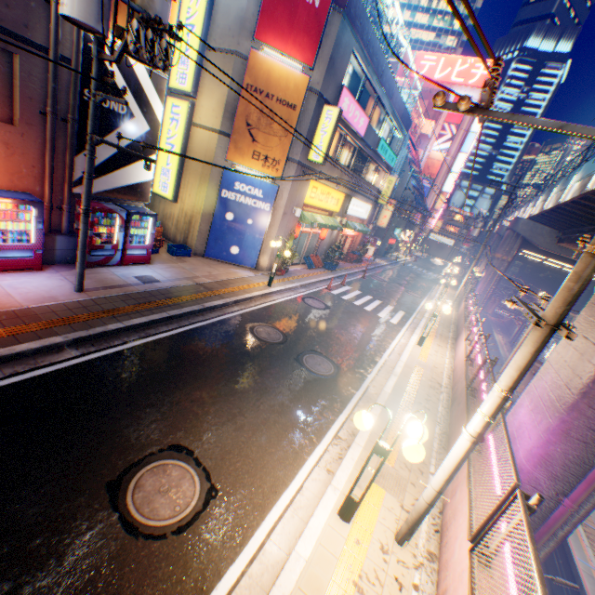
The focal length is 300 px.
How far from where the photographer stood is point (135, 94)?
9562mm

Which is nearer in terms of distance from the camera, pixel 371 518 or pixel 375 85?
pixel 371 518

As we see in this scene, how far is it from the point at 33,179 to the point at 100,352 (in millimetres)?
5777

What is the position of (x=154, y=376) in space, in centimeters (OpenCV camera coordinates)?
(-326, 180, 680)

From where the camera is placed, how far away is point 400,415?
8109mm

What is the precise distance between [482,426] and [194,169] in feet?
48.3

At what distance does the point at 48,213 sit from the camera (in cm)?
889

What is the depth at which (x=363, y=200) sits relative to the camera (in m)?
24.3

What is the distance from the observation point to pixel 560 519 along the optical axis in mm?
6656

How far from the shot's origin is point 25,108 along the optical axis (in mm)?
7781

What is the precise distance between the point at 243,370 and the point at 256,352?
106 cm

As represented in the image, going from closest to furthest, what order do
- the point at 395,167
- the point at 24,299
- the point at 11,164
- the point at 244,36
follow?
the point at 24,299, the point at 11,164, the point at 244,36, the point at 395,167

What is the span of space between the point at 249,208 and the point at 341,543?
43.2 feet

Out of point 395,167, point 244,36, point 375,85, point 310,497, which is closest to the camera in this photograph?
point 310,497

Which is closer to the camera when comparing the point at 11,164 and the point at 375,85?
the point at 11,164

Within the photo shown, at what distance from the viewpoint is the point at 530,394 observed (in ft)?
28.5

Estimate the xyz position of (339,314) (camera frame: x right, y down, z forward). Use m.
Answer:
(2.06, 0.84, 14.52)

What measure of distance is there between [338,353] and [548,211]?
978 inches

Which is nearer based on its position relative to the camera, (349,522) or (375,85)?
(349,522)

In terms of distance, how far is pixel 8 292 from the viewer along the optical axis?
24.7 feet

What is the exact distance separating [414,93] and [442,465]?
29537mm

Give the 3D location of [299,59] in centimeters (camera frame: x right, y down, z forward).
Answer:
(10, -1001, 1253)

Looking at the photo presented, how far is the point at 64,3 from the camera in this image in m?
5.42
